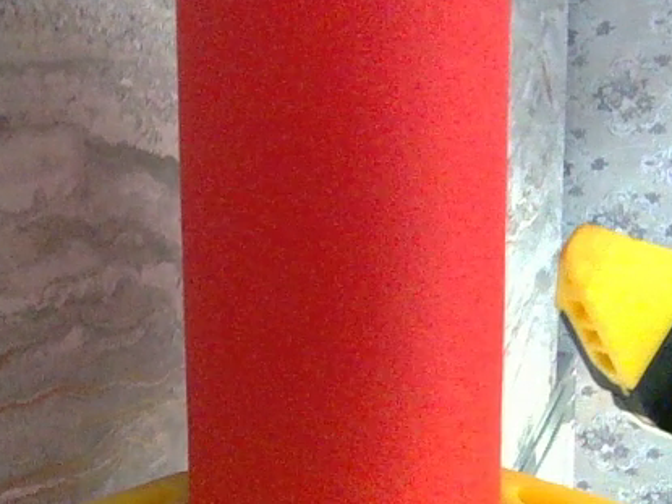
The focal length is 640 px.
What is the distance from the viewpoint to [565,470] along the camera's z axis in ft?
2.137

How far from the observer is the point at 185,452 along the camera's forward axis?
0.563 feet

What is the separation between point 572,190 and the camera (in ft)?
1.929

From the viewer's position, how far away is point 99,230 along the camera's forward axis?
0.466 ft

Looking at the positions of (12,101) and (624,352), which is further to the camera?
(624,352)

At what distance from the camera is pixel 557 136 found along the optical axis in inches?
19.04

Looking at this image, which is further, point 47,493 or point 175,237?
point 175,237

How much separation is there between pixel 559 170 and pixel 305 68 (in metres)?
0.482

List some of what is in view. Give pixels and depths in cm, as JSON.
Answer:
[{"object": "paper", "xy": [340, 281], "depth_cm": 5.5}]

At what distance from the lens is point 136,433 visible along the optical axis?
157mm

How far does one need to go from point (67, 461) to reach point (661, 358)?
205 millimetres

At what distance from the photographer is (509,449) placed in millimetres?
455

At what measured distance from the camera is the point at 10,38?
4.76 inches

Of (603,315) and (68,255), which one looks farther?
(603,315)

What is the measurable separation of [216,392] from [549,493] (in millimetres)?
46

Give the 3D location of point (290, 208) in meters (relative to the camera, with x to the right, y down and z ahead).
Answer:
(-0.004, -0.004, 0.056)

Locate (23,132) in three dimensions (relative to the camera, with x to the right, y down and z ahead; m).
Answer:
(-0.062, -0.024, 0.125)
